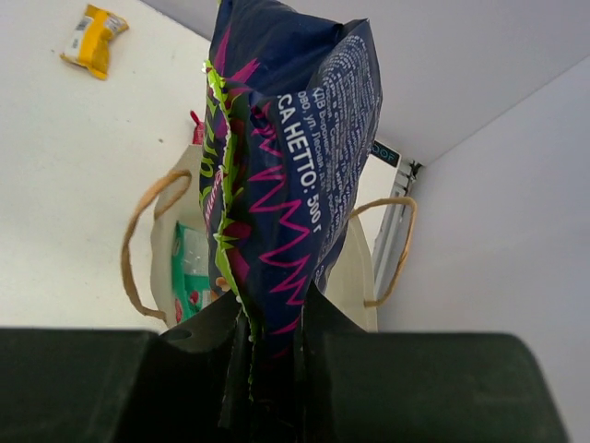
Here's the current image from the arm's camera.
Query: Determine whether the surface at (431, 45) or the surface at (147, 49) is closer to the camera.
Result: The surface at (431, 45).
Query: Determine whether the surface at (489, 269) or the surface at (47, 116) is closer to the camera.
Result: The surface at (489, 269).
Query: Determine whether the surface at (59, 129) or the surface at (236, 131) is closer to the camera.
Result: The surface at (236, 131).
